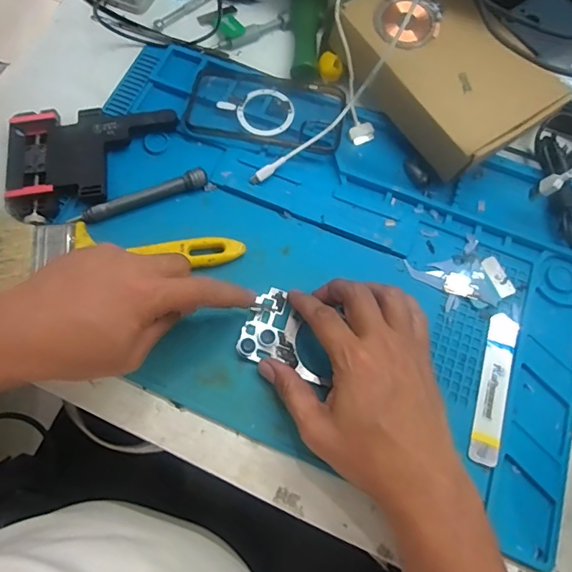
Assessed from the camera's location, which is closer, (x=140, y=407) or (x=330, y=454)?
(x=330, y=454)

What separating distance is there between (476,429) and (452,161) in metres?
0.224

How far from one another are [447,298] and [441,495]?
0.164 metres

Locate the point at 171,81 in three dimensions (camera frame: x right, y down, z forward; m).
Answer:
(-0.119, -0.212, 0.462)

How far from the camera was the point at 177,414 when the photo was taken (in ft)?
1.223

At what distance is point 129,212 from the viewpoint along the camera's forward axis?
16.28 inches

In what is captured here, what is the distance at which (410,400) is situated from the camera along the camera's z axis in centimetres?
32.3

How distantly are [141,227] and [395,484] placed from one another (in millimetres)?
287

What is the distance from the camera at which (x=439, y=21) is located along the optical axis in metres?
0.427

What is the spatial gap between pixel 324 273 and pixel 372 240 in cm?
5.2

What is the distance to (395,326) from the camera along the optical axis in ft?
1.159

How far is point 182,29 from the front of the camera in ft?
1.609

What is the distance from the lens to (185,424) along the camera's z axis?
371mm

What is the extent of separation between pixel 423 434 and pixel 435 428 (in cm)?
1.2

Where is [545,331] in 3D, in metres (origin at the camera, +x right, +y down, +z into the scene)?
(0.213, 0.035, 0.418)

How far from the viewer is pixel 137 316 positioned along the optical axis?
11.72 inches

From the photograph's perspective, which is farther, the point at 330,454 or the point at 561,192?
the point at 561,192

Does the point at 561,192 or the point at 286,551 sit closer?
the point at 561,192

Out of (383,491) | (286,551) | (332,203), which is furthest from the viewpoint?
(286,551)

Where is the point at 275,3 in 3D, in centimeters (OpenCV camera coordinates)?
(-1.1, -32.3, 51.2)

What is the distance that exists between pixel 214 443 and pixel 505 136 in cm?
34.4

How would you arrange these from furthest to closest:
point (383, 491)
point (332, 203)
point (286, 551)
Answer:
point (286, 551)
point (332, 203)
point (383, 491)

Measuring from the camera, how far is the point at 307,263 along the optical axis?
415 millimetres
